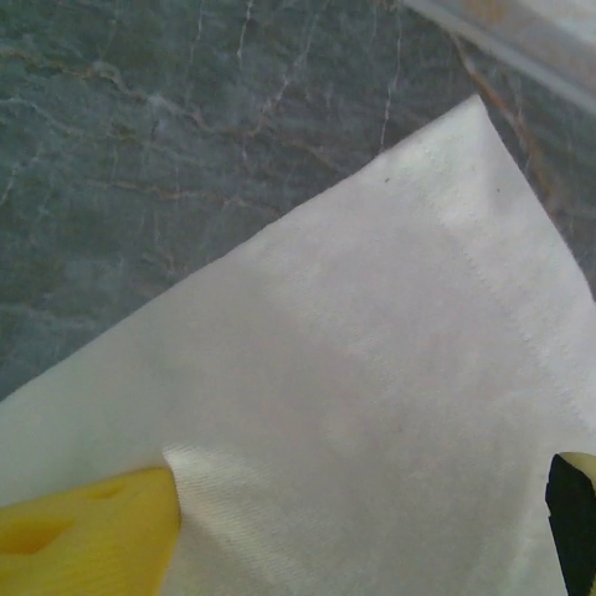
Seen from my wrist camera, is the white cloth seen at [358, 391] above or below my line, and how far? up: 6 millimeters
how far forward must the claw go to be level with the white cloth seen at [358, 391] 20 millimeters
